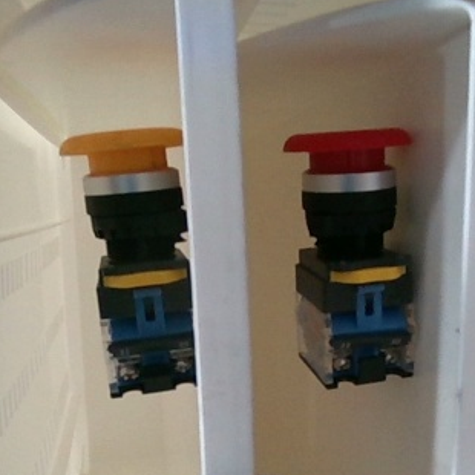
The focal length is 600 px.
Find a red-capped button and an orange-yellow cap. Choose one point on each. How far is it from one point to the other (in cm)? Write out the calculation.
Red-capped button: pixel (345, 265), depth ≈ 17.6 cm
Orange-yellow cap: pixel (124, 149), depth ≈ 16.8 cm
Gap in the image plane ≈ 7.1 cm
Depth gap = 17.6 - 16.8 = 0.8 cm
Straight-line distance = √(gap in the image plane² + depth gap²) = √(7.1² + 0.8²) = 7.1 cm
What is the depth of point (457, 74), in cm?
14.2
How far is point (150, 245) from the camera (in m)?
0.174
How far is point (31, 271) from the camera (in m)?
0.301
